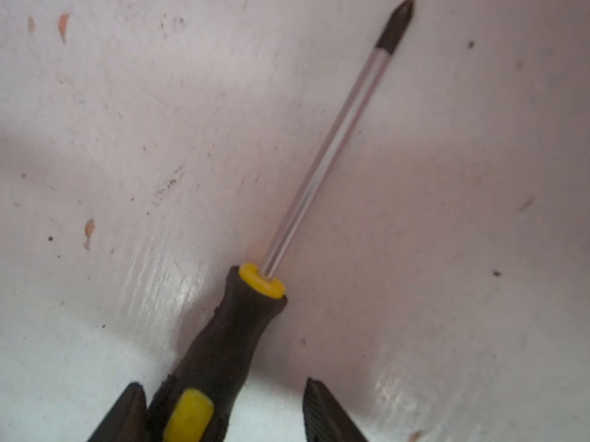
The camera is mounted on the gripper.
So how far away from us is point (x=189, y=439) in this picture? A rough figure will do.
87 mm
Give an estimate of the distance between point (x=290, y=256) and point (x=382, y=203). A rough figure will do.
29 mm
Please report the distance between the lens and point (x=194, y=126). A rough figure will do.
92 mm
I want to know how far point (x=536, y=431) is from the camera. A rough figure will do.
107 mm
